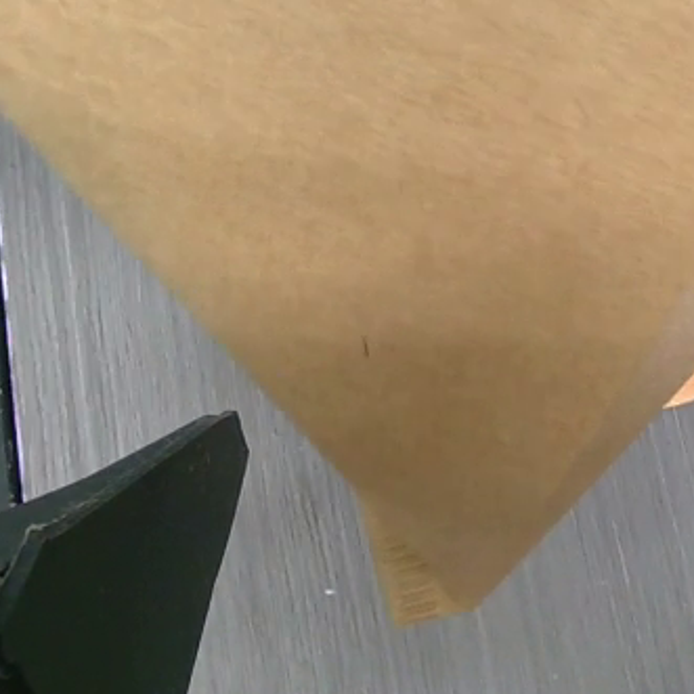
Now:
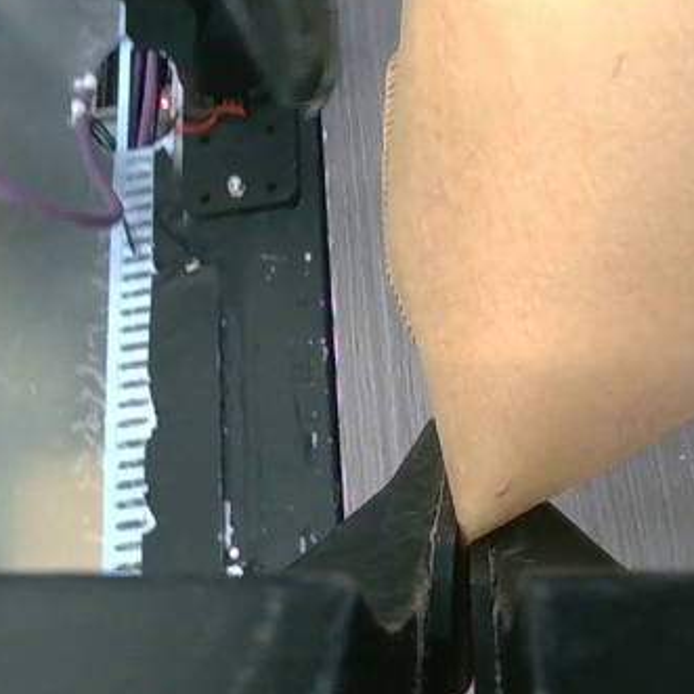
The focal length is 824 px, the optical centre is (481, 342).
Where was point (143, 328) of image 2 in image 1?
out of view
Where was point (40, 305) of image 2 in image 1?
out of view
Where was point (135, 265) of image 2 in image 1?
out of view
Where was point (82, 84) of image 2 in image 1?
out of view
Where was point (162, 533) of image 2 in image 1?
out of view
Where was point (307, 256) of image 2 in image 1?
out of view
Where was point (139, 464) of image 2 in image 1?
out of view
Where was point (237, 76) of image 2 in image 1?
out of view
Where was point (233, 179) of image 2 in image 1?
out of view
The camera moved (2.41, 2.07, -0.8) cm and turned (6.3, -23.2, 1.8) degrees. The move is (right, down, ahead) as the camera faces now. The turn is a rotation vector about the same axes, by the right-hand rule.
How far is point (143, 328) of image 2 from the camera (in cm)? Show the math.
Match in image 1: out of view, so can't triangulate
Depth: about 46.2 cm
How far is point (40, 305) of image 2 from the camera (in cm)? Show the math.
Match in image 1: out of view, so can't triangulate
Depth: about 47.5 cm
